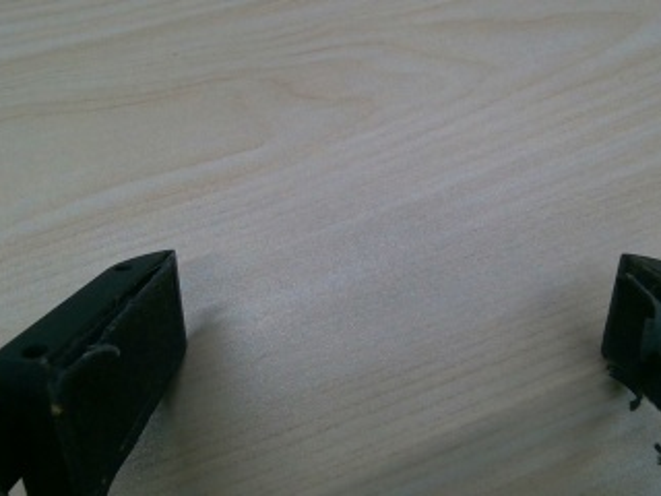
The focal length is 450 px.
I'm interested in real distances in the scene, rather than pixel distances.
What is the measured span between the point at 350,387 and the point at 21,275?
3.32 inches

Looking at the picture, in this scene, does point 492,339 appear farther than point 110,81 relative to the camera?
No

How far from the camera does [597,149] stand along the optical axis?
119 mm

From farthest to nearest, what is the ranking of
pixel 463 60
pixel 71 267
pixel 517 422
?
pixel 463 60, pixel 71 267, pixel 517 422

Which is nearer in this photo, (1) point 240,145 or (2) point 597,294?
(2) point 597,294

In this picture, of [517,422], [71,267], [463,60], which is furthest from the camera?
[463,60]

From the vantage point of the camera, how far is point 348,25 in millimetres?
146

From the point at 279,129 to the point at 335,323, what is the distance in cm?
5.9

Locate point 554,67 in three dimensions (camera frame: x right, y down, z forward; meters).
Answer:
(0.069, -0.055, 0.133)

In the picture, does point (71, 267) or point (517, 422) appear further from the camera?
point (71, 267)

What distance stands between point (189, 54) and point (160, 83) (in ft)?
0.046

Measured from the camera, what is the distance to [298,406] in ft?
0.311

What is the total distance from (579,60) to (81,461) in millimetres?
158

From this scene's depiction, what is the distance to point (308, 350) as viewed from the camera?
0.328ft

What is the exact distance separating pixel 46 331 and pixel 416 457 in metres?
0.069

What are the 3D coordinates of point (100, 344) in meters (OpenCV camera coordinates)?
(-0.033, 0.014, 0.066)

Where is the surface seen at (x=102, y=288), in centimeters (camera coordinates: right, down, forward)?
(-3.7, 0.7, 7.5)

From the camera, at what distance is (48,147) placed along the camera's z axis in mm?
129

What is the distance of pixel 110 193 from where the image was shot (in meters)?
0.122

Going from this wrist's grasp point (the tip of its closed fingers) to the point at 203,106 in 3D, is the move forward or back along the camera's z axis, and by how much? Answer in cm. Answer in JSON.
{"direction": "forward", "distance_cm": 2.0}

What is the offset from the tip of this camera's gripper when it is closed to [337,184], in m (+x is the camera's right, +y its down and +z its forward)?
(-0.013, -0.024, 0.006)

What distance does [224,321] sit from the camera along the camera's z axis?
0.342ft

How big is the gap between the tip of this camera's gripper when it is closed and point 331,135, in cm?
4.4

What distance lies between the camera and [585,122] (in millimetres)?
123

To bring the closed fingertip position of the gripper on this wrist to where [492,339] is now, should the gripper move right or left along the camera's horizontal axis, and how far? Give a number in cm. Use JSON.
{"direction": "right", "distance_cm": 2.1}

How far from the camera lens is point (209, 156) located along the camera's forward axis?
0.125 metres

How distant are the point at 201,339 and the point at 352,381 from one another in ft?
0.116
